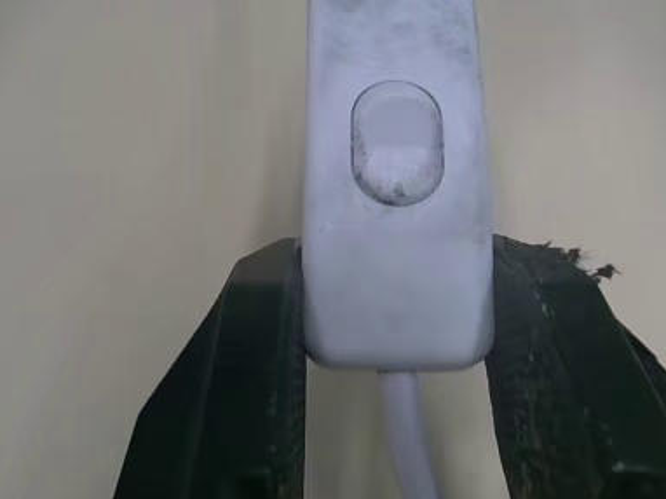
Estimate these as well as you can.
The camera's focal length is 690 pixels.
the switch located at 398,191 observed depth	0.08 m
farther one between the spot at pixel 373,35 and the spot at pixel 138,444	the spot at pixel 373,35
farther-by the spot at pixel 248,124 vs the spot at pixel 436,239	0.09 m
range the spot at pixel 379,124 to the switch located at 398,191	0.01 m
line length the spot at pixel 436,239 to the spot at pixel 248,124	0.10 m
